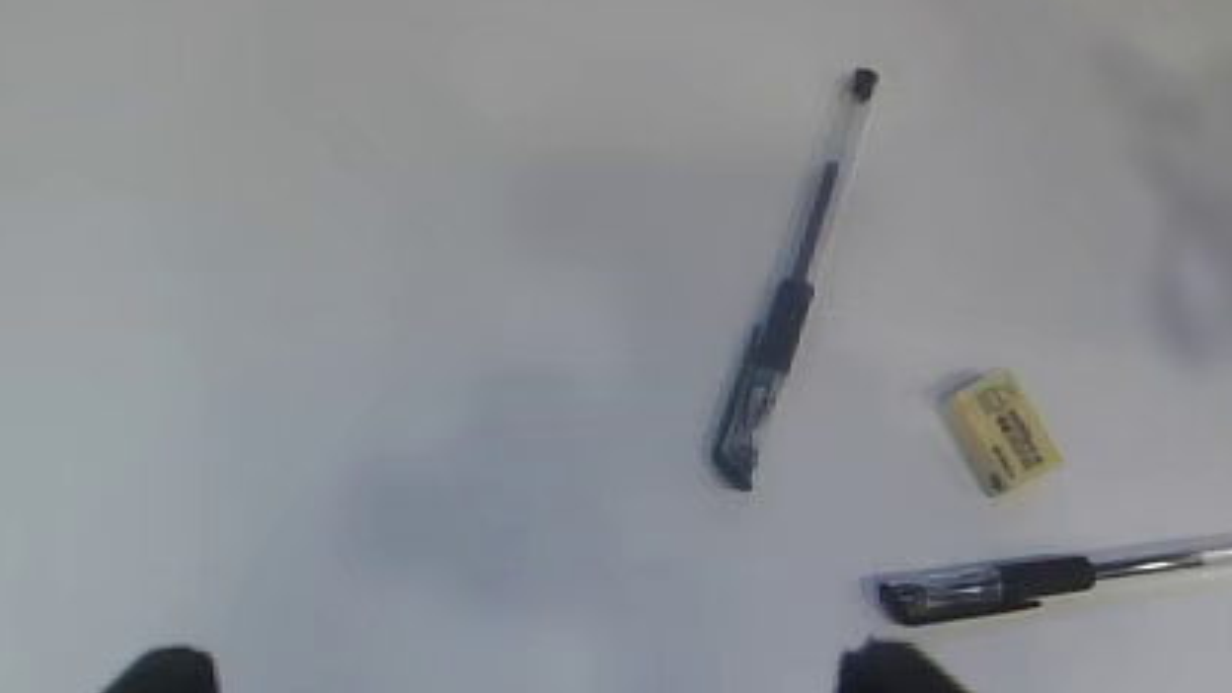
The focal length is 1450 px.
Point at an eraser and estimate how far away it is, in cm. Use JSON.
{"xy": [993, 422], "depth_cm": 43.0}
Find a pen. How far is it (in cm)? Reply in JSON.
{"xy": [972, 590], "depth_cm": 41.4}
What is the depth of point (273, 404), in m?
0.38
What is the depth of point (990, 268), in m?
0.46
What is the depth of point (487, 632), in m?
0.38
